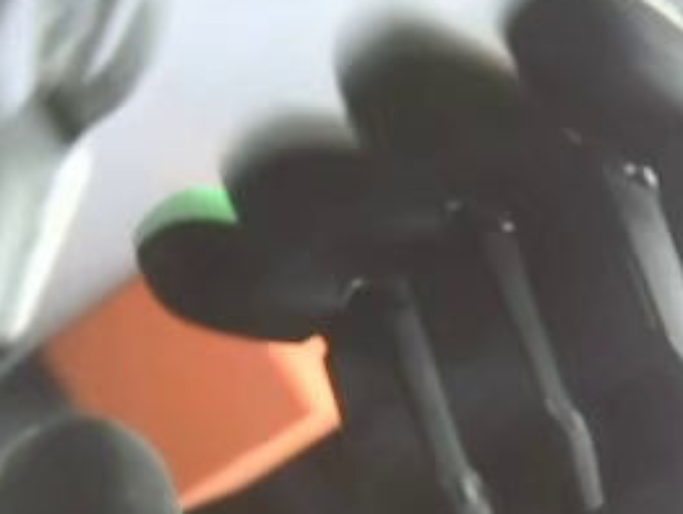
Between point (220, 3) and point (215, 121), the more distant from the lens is point (215, 121).
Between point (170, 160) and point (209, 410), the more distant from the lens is point (209, 410).
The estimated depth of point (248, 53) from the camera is 309 mm.
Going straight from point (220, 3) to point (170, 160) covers 84 mm.
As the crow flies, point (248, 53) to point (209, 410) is 180 mm.
